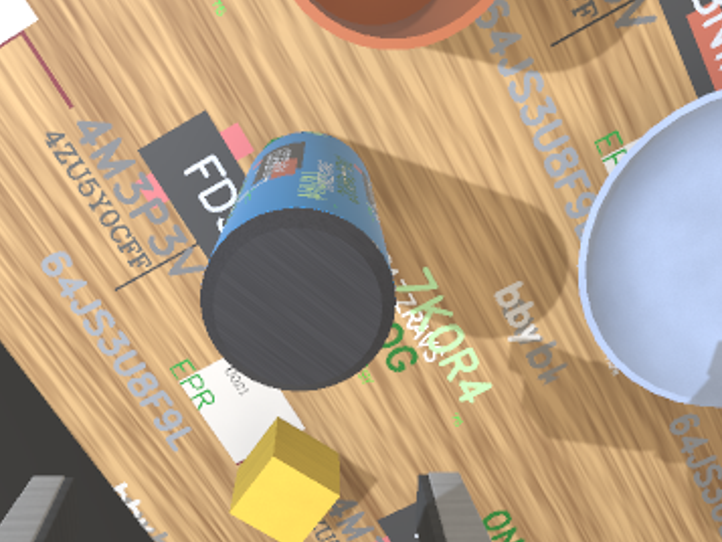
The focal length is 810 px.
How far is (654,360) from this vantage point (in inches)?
13.88

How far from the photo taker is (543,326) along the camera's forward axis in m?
0.364

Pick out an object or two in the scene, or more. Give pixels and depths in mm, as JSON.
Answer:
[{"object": "block", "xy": [286, 484], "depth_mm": 345}, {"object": "can", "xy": [300, 269], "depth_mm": 210}]

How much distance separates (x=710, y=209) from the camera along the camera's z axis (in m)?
0.346

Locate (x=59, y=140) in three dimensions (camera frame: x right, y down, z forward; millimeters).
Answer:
(-124, -54, 329)

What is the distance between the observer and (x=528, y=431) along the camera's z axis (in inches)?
15.02

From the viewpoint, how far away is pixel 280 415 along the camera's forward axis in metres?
0.374

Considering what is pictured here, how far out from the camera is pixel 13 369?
983mm

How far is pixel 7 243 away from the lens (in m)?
0.342

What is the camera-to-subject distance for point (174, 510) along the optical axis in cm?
38.8

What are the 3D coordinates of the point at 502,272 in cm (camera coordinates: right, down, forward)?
(6.2, 0.1, 35.5)
